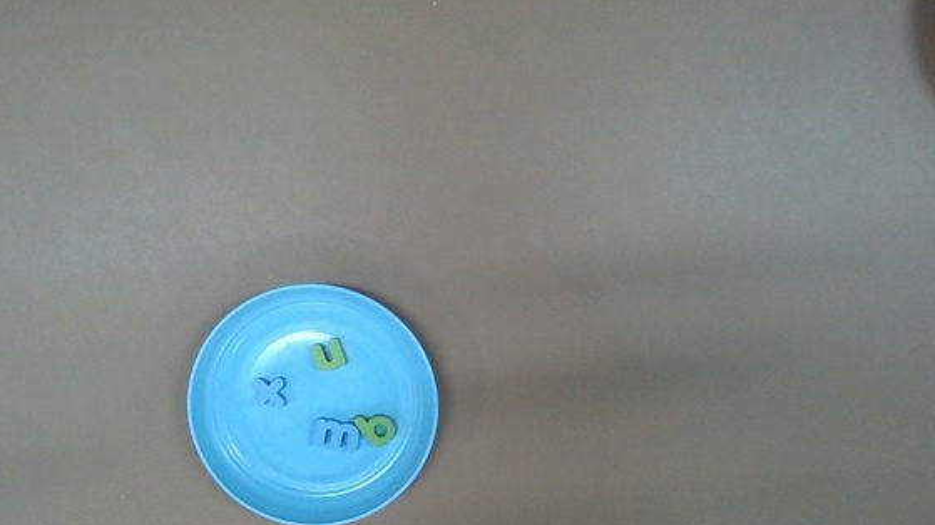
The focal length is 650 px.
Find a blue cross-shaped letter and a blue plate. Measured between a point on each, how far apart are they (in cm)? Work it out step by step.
Blue cross-shaped letter: at (268, 390), depth ≈ 53.4 cm
Blue plate: at (311, 387), depth ≈ 53.8 cm
Offset in the image plane ≈ 3.5 cm
Depth offset = 53.8 - 53.4 = 0.4 cm
Total distance = √(offset in the image plane² + depth offset²) = √(3.5² + 0.4²) = 3.5 cm
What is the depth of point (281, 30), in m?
0.496
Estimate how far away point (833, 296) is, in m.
0.541
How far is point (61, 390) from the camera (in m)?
0.538
